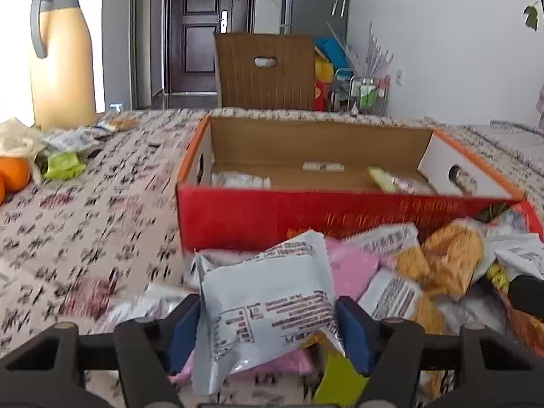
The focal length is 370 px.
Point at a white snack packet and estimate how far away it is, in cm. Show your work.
Pixel: (264, 304)
Edge pixels: (242, 262), (273, 359)
Size in pixels = √((273 − 242)² + (359 − 262)²) = 102 px
True size ≈ 3.9 cm
Depth = focal length × true size ÷ size in pixels = 370 × 3.9 ÷ 102 = 14.1 cm
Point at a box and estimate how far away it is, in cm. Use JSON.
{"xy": [313, 163], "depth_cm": 51.2}
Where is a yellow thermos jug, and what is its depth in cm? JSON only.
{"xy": [60, 55], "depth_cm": 56.9}
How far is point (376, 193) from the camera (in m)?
0.286
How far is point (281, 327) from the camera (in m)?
0.130
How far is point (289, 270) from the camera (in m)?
0.143
